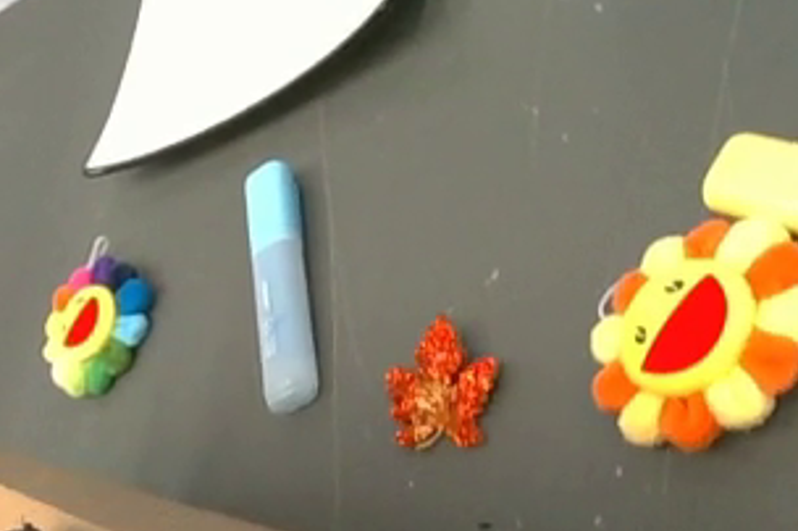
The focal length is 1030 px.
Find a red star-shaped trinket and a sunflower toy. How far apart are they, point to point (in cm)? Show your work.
Red star-shaped trinket: pixel (437, 398), depth ≈ 34.6 cm
Sunflower toy: pixel (704, 337), depth ≈ 26.9 cm
Gap in the image plane ≈ 6.1 cm
Depth gap = 34.6 − 26.9 = 7.7 cm
Straight-line distance = √(gap in the image plane² + depth gap²) = √(6.1² + 7.7²) = 9.8 cm
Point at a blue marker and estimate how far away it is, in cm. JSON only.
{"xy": [274, 195], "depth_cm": 43.7}
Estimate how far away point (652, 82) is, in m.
0.337
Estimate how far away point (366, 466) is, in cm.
36.8
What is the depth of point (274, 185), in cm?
44.0
